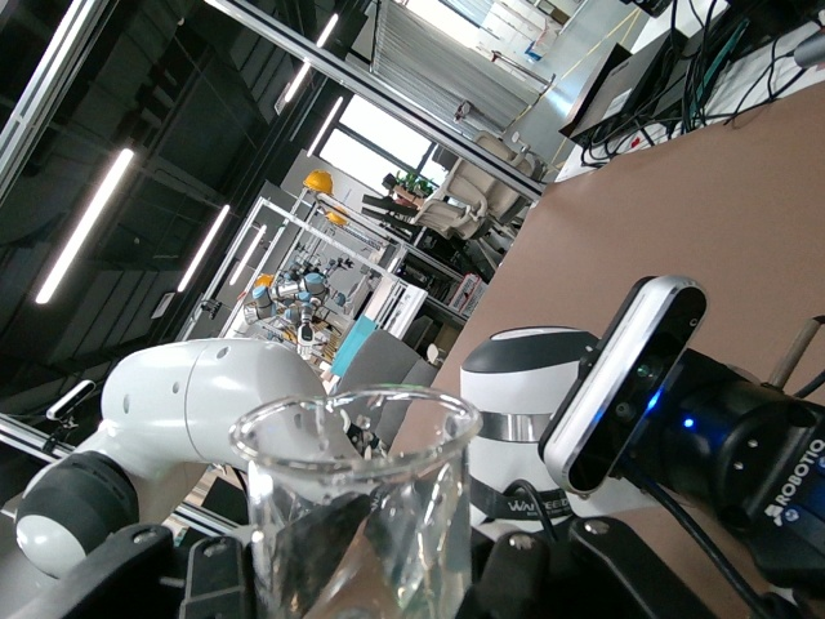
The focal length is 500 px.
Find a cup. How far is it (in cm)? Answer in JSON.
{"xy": [359, 521], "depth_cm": 8.9}
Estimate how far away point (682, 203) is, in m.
0.663
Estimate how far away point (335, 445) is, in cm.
12.2
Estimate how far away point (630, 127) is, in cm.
96.0
